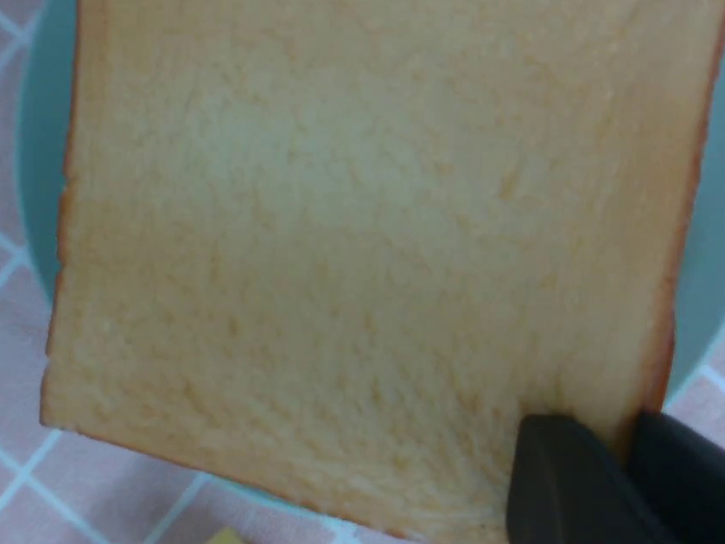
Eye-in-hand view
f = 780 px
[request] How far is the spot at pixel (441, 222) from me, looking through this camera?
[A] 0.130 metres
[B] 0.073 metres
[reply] A
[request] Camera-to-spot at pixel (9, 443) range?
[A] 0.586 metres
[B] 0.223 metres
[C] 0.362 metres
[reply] B
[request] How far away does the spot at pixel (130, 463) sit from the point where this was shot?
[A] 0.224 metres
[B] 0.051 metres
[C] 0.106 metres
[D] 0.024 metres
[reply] A
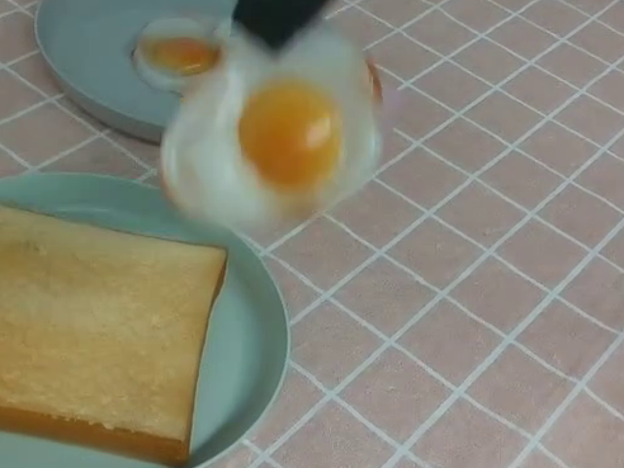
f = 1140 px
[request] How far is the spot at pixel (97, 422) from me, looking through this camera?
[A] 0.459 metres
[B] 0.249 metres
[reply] A
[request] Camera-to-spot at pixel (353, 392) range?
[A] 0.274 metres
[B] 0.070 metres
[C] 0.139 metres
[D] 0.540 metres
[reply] D
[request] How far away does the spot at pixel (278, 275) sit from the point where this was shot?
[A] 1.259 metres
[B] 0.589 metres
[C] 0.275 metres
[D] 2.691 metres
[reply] B
